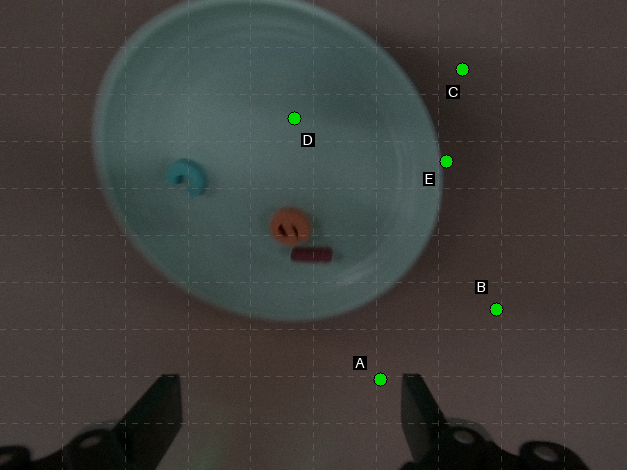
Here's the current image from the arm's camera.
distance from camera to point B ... 273 mm
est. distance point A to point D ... 231 mm
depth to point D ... 212 mm
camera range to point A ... 328 mm
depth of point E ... 219 mm
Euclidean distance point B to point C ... 169 mm
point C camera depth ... 193 mm
